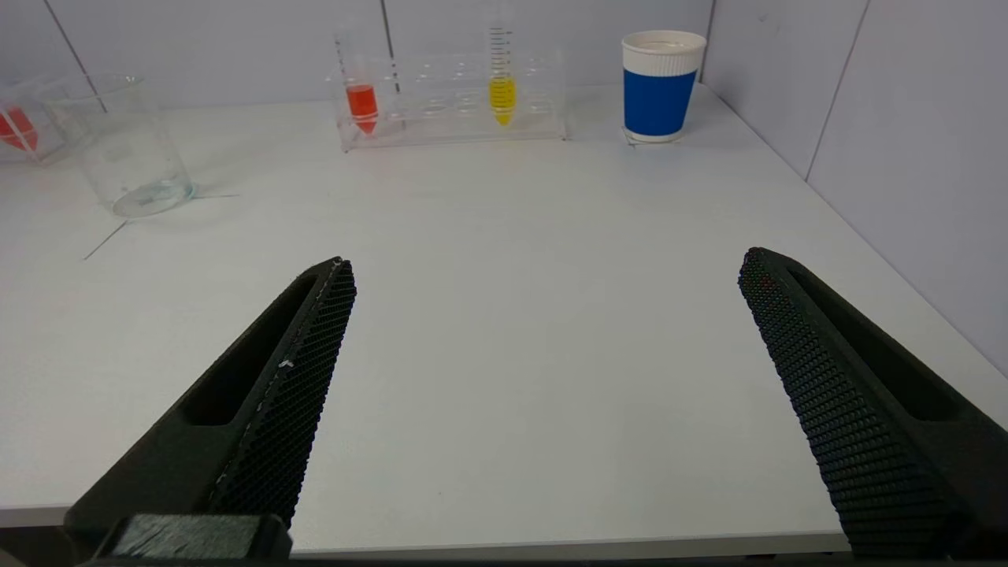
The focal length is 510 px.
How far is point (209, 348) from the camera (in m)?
0.316
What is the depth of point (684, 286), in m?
0.343
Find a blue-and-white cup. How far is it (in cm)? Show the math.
Pixel: (663, 53)
Edges: (624, 86), (692, 86)
Span in pixels = 692 - 624 = 68 px
Physical span ~ 6.4 cm
Distance = focal length * physical span / span in pixels = 510 * 6.4 / 68 = 48.0 cm
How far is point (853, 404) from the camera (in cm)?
8.1
